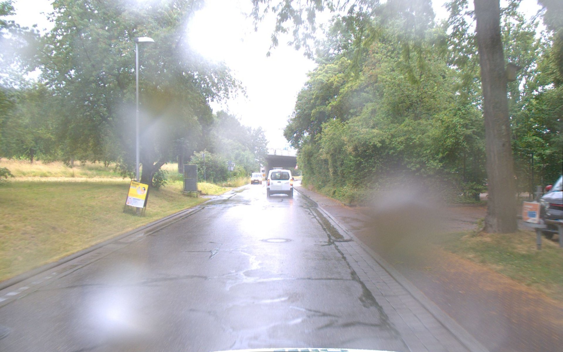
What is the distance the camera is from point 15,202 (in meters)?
13.4

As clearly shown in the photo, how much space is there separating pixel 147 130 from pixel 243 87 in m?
5.89

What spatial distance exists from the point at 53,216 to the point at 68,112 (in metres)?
11.0

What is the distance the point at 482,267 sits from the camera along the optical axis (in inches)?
292

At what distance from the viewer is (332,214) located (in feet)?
59.5

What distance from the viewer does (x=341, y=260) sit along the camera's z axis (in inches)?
327

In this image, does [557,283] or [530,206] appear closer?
[557,283]

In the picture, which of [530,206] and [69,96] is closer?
[530,206]

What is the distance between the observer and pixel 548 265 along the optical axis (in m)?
7.04

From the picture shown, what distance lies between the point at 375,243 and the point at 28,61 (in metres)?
20.5

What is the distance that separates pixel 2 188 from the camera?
17.2 metres

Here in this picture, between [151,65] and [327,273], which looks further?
[151,65]

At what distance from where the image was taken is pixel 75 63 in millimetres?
21432

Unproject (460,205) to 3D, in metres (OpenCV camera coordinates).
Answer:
(7.48, 1.32, 20.33)

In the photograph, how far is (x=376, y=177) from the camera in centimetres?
2255

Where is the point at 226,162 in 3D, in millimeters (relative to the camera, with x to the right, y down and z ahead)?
(-8126, -1349, 64722)

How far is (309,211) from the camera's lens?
1979 centimetres

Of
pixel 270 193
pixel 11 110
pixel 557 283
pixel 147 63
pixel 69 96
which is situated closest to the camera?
pixel 557 283

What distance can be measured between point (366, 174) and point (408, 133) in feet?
9.00

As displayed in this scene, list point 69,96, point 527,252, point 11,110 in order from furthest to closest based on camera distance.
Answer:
point 69,96 > point 11,110 > point 527,252

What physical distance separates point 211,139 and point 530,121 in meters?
54.2

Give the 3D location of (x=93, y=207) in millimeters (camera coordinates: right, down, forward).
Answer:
(-6493, 1112, 15982)

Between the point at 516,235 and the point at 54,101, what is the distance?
22038mm
